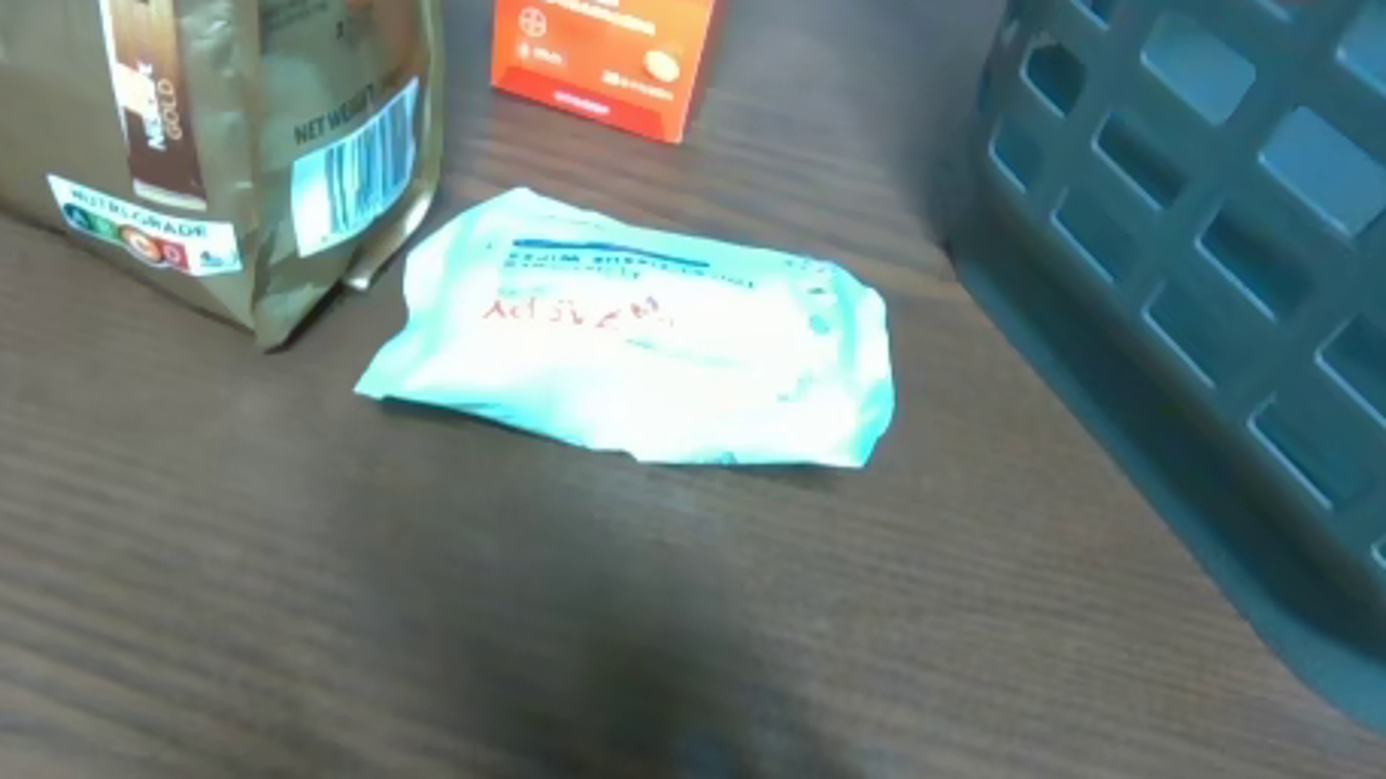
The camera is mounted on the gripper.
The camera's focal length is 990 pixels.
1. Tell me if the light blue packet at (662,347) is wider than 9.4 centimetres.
No.
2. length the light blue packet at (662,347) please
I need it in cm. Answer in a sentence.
The maximum extent of the light blue packet at (662,347) is roughly 12.8 centimetres.
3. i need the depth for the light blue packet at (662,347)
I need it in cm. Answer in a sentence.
Relative to the camera, the light blue packet at (662,347) sits at a depth of 23.4 centimetres.
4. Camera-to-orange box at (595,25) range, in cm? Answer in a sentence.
Relative to the camera, the orange box at (595,25) sits at a depth of 30.2 centimetres.
